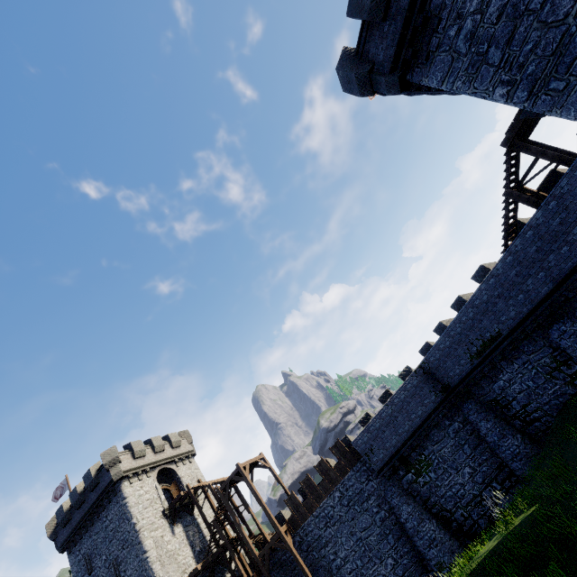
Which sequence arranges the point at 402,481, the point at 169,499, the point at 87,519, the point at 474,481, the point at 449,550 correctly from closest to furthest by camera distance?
the point at 449,550 → the point at 474,481 → the point at 402,481 → the point at 87,519 → the point at 169,499

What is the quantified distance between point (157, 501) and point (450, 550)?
26210 mm

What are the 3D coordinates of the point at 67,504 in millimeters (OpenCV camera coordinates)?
(-22920, 22360, 29875)

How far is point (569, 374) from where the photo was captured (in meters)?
15.2

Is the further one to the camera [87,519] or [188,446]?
[188,446]

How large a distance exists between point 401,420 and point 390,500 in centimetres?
547

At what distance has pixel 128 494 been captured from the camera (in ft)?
91.0

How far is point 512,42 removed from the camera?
9758 millimetres

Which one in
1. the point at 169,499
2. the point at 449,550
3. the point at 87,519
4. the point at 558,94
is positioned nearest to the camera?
the point at 558,94

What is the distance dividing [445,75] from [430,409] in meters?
20.1

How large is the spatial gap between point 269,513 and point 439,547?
12.4 meters

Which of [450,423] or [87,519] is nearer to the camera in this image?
[450,423]

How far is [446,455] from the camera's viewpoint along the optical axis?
66.2 feet

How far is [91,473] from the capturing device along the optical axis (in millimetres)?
28875

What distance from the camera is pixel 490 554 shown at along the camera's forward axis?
36.3 ft

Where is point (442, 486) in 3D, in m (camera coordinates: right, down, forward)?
(10.59, 13.63, 19.88)

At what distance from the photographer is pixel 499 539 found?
1159 centimetres

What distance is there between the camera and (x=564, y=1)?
862 centimetres

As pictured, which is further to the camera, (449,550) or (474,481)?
(474,481)

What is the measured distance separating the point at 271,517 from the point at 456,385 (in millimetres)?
17814

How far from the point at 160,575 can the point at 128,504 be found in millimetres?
6458

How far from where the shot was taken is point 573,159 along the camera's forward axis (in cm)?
1250

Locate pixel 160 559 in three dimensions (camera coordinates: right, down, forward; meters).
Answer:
(-11.03, 23.43, 24.95)
